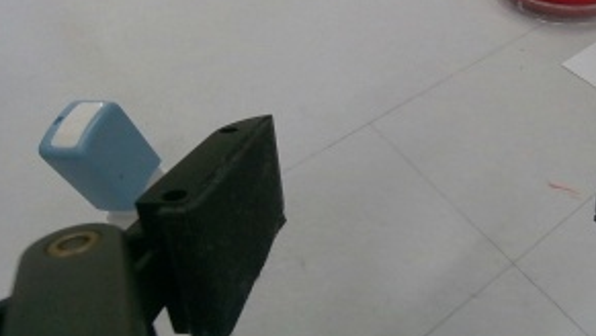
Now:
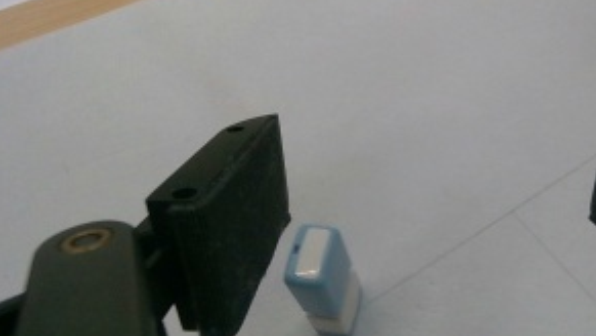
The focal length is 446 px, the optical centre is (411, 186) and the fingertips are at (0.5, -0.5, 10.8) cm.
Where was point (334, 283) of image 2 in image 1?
[106, 160]
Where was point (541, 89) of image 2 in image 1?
[415, 14]
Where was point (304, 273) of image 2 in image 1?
[60, 143]
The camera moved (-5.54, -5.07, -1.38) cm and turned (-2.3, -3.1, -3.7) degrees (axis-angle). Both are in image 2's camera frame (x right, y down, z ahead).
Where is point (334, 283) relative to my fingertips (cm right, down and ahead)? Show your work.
Same point in image 1: (106, 160)
Lens distortion: small
With the camera's turn undone = (106, 160) rotated by (2.3, 3.1, 3.7) degrees = (142, 125)
Disparity in x = 142 - 334 = -192 px
Pixels from centre = 142 - 411 = -269 px
Depth = (focal length * move right - pixels from centre * move ahead) / disparity = (446 * (-5.54) - (-269) * (-1.38)) / (-192) = (-2470.84 - 371.22) / (-192) = -2842.06 / (-192) = 14.8 cm
Right of the camera = (x - centre x) * depth / focal length = (334 - 411) * 14.8 / 446 = -2.6 cm
Down from the camera = (y - centre y) * depth / focal length = (283 - 186) * 14.8 / 446 = 3.2 cm
From the fingertips = (right, down, depth) - fingertips = (-2.6, 3.2, 14.8) - (0.5, -0.5, 10.8) = (-3.1, 3.7, 4.0) cm
Between the fingers? no
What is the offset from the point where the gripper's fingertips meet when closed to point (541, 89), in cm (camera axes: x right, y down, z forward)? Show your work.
Same point in image 1: (415, 14)
Lens distortion: small
With the camera's turn undone = (415, 14) rotated by (2.3, 3.1, 3.7) degrees = (451, -6)
Disparity in y = -6 - 89 = -95 px
Pixels from centre = -6 - 186 = -192 px
Depth = (focal length * move down - pixels from centre * move ahead) / disparity = (446 * (-5.07) - (-192) * (-1.38)) / (-95) = (-2261.22 - 264.96) / (-95) = -2526.18 / (-95) = 26.6 cm
Right of the camera = (x - centre x) * depth / focal length = (541 - 411) * 26.6 / 446 = 7.8 cm
Down from the camera = (y - centre y) * depth / focal length = (89 - 186) * 26.6 / 446 = -5.8 cm
From the fingertips = (right, down, depth) - fingertips = (7.8, -5.8, 26.6) - (0.5, -0.5, 10.8) = (7.3, -5.3, 15.8) cm
Between the fingers? no
